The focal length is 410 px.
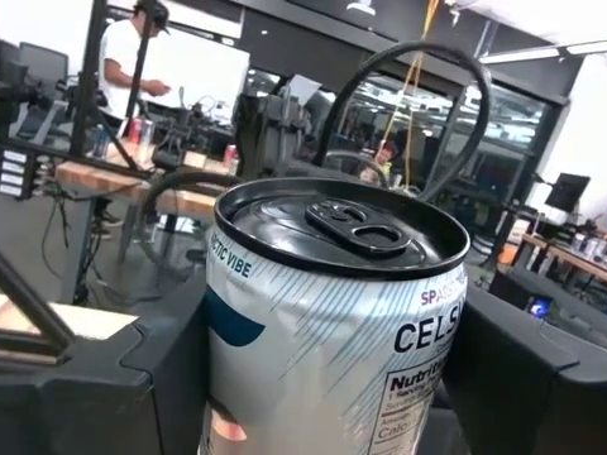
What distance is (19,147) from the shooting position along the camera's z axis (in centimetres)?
158.7

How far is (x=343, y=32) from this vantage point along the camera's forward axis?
4217 mm

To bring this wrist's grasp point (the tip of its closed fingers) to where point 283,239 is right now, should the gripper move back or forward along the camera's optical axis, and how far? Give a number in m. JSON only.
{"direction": "back", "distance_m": 0.034}

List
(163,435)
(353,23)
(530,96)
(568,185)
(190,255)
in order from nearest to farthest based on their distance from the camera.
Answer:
(163,435)
(190,255)
(568,185)
(353,23)
(530,96)

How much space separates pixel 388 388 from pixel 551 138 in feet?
18.102

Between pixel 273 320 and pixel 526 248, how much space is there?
403.3 centimetres

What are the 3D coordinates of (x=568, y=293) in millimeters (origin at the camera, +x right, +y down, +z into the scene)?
(1993, 499, 3112)

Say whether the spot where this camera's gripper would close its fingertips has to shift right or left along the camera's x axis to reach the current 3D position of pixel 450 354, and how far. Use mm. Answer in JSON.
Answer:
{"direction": "right", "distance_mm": 24}

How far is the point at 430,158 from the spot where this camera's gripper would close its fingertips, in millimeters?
5268

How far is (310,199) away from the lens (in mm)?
99

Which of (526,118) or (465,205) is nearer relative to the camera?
(526,118)

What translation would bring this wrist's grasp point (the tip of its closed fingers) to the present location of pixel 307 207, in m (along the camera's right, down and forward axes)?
(-0.007, -0.022, -0.017)

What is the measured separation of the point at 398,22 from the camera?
4362 mm

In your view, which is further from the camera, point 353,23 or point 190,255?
point 353,23

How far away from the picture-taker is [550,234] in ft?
11.364

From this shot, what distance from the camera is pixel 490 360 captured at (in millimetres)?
79

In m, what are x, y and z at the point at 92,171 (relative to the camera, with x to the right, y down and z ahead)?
(-0.847, -0.226, 1.623)

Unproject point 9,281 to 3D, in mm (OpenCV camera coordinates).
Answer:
(-345, 63, 471)

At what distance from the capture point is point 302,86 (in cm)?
455.0

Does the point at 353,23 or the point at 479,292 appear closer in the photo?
the point at 479,292

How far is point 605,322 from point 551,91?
2.882 metres

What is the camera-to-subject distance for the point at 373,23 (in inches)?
169.42

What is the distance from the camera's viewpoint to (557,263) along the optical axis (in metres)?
3.403

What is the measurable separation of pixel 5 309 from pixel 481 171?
5.358 meters

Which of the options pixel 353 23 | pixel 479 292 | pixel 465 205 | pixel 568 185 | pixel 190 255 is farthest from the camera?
pixel 465 205

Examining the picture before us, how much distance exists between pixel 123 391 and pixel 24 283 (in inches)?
20.85

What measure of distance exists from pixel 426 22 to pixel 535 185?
84.73 inches
